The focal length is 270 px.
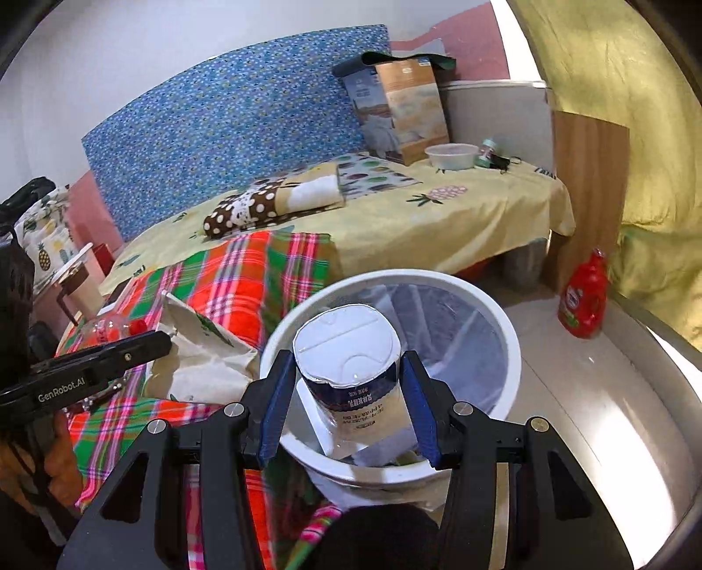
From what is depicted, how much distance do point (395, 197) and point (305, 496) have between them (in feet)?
2.446

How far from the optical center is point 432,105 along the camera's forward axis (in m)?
0.970

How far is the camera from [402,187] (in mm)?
823

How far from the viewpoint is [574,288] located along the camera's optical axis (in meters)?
0.642

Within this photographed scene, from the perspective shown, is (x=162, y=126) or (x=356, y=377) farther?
(x=162, y=126)

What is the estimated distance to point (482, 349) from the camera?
0.253 m

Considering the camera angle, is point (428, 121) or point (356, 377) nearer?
point (356, 377)

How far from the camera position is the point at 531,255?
2.521ft

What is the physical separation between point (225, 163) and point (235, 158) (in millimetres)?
64

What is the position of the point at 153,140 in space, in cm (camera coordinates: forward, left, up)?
(105.7, 106.2, 84.5)

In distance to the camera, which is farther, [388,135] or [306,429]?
[388,135]

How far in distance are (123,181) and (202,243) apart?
978 millimetres

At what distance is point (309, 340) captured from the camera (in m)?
0.123

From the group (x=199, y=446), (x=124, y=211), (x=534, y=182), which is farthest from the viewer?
(x=124, y=211)

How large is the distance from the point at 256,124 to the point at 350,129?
52.1 cm

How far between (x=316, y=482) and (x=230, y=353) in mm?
145

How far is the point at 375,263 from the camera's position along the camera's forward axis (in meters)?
0.638

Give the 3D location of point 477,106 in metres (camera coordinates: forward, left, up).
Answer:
(0.851, -0.571, 0.789)

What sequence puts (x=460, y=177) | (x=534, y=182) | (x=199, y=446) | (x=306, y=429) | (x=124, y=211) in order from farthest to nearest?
(x=124, y=211)
(x=460, y=177)
(x=534, y=182)
(x=306, y=429)
(x=199, y=446)

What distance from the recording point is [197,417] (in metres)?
0.205

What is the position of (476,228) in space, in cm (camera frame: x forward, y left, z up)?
(63.8, -34.9, 16.5)

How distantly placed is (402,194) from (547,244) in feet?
1.943

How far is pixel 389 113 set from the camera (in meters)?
0.955
